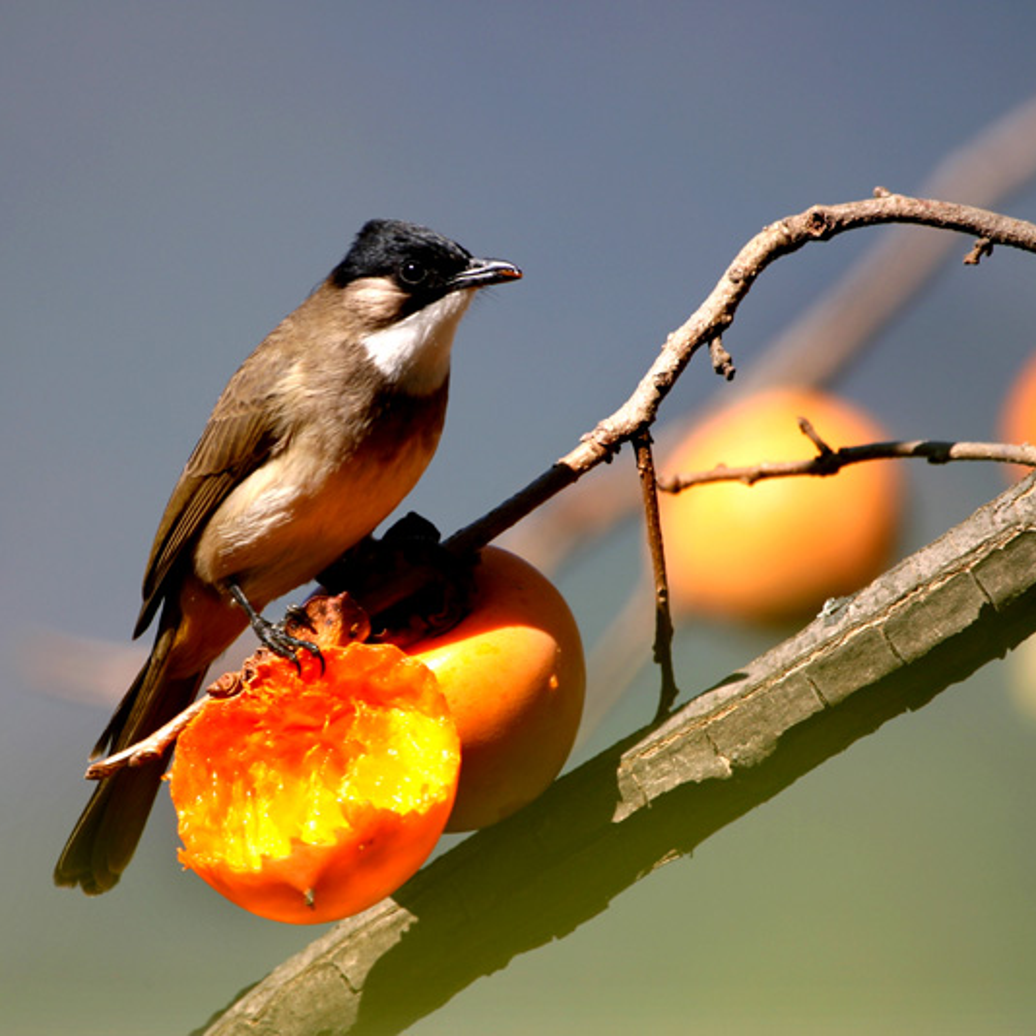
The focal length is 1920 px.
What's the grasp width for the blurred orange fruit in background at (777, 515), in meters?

I'd say 0.067 meters.

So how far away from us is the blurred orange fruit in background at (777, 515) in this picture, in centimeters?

It's about 58.8 centimeters away.

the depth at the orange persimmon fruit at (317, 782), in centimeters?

About 40.5 centimeters.

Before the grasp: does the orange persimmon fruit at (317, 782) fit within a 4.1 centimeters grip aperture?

nope

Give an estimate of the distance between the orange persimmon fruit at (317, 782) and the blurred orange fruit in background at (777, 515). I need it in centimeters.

Best guess: 23.4 centimeters.

